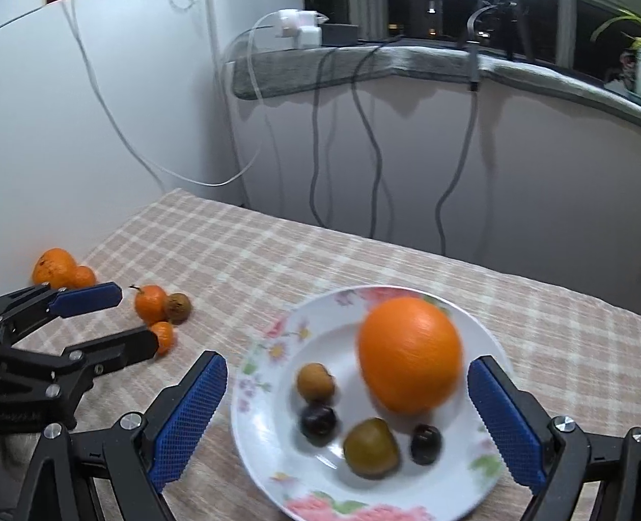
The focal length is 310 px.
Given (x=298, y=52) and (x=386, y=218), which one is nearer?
(x=298, y=52)

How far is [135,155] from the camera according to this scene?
0.43 meters

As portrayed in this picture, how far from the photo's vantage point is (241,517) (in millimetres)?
139

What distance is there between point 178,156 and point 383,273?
0.43 m

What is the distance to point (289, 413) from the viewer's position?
18.8 cm

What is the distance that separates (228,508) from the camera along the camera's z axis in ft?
0.47

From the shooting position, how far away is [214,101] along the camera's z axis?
1.739ft

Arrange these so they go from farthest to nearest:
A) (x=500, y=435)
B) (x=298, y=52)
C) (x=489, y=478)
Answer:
(x=298, y=52)
(x=489, y=478)
(x=500, y=435)

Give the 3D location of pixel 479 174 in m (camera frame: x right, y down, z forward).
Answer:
(0.225, -0.125, 0.395)

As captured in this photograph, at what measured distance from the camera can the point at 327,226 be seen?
614 mm

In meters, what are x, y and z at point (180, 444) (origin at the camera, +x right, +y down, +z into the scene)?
(-0.041, 0.051, 0.071)

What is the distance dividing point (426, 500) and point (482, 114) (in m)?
0.42

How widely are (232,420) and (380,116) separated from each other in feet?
1.40

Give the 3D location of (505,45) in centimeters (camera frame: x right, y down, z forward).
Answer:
(27.4, -33.7, 33.3)

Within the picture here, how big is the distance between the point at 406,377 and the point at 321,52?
1.469 ft

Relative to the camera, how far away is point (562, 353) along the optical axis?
196 millimetres

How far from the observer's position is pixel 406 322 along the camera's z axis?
0.546 ft

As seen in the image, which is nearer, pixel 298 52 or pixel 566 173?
pixel 566 173

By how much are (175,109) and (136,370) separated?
0.44 m

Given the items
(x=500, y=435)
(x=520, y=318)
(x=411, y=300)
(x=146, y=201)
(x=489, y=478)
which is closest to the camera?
(x=500, y=435)

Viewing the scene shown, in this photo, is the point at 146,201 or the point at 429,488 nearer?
the point at 429,488

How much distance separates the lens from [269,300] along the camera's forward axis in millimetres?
285

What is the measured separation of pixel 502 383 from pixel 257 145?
592 mm
